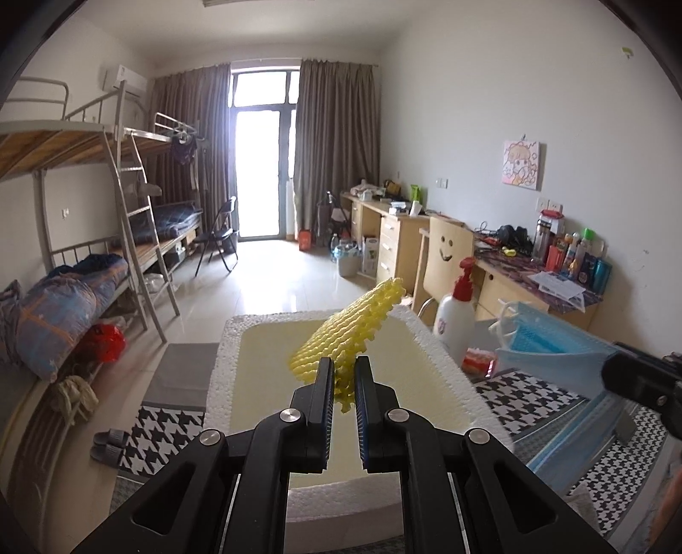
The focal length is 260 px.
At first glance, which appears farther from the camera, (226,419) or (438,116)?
(438,116)

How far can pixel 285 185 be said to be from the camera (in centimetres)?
342.9

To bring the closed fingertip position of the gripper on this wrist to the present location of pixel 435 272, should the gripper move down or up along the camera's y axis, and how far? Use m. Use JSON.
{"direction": "up", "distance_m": 0.162}

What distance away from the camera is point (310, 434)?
0.073m

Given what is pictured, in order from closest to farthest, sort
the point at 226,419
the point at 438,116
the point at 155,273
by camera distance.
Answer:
the point at 226,419
the point at 438,116
the point at 155,273

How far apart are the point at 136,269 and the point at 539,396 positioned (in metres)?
1.885

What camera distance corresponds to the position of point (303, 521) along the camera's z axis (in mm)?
81

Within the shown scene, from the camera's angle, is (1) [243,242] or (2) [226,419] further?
(1) [243,242]

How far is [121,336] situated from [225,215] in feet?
6.564

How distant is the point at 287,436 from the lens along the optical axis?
0.233ft

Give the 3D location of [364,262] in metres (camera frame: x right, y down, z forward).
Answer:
(0.217, -0.346, 2.611)

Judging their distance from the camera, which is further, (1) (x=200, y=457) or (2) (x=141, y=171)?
(2) (x=141, y=171)

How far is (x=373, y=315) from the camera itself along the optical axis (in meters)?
0.124

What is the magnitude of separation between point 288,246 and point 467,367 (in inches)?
131.32

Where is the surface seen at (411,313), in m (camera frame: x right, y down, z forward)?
(0.065, 0.016, 0.243)

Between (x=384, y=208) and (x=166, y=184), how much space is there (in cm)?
300.5

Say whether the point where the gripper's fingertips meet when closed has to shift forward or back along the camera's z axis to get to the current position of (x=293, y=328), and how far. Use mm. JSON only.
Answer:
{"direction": "forward", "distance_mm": 94}

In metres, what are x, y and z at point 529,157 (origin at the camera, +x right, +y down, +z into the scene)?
(1.090, -0.817, 1.080)

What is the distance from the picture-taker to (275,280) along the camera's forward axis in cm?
251.9

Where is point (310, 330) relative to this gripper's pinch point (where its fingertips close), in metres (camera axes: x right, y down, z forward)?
(-0.028, -0.005, 0.097)

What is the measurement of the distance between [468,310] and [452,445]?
0.273 m

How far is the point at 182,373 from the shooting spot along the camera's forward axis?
356 millimetres

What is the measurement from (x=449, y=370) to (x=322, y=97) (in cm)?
384.0

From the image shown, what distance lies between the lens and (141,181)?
1.297 metres

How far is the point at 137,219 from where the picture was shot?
228.5 cm

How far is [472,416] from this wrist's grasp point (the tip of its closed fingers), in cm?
8.9

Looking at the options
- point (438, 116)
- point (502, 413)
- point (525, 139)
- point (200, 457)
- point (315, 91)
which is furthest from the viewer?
point (315, 91)
